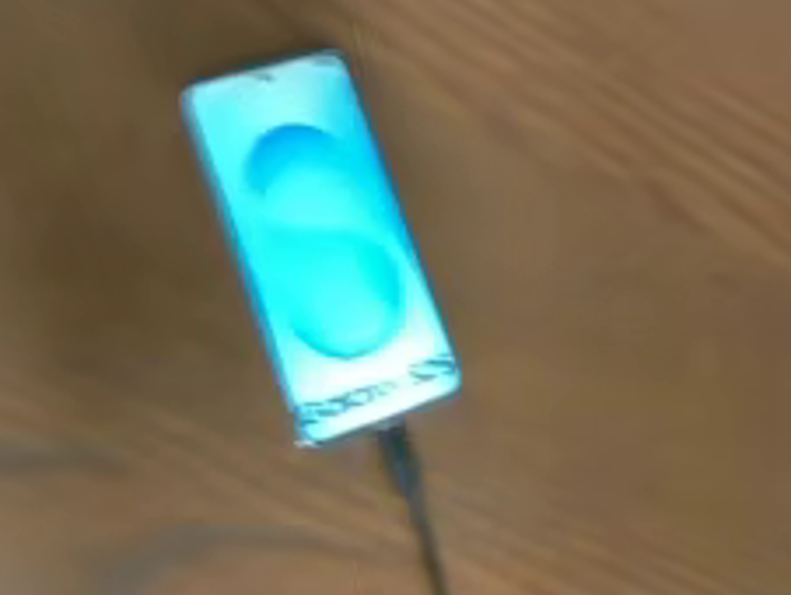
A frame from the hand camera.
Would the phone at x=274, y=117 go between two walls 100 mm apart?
yes

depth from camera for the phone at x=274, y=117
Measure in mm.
444 mm.

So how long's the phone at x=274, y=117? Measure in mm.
It measures roughly 145 mm.

